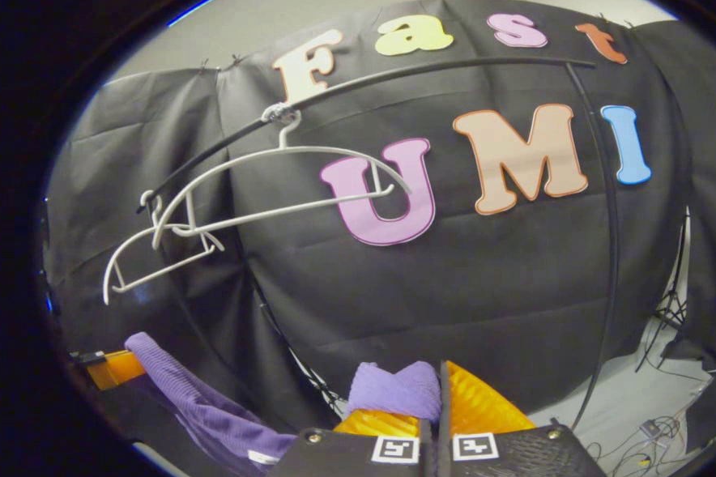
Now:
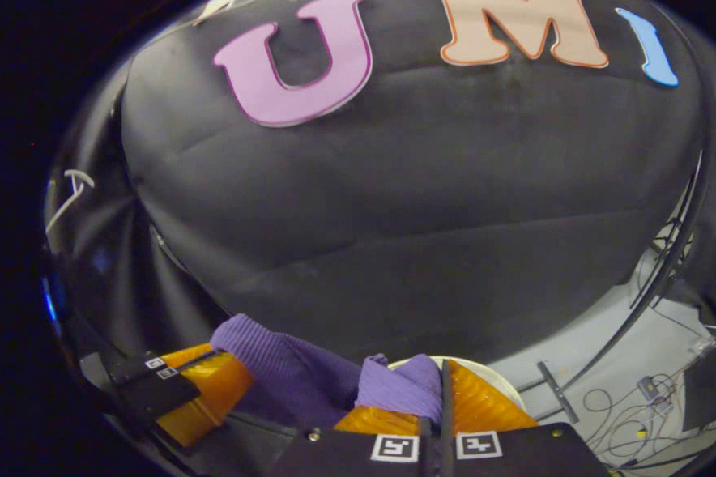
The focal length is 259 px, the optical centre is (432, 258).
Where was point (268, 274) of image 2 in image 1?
[347, 341]
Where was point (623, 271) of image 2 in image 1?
[619, 341]
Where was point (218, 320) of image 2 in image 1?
[293, 369]
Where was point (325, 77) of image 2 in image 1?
[405, 216]
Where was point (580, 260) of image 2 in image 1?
[576, 336]
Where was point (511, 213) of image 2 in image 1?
[520, 307]
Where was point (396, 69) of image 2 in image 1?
[449, 214]
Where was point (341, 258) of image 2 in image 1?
[405, 335]
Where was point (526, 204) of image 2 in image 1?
[531, 300]
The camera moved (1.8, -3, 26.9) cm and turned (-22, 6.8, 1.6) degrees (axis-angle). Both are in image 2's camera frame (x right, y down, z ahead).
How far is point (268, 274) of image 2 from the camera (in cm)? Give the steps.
Match in image 1: (347, 341)
Lens distortion: too large to triangulate
Depth ~ 50.5 cm
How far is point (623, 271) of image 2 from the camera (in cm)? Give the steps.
Match in image 1: (619, 341)
Lens distortion: too large to triangulate
Depth ~ 70.6 cm
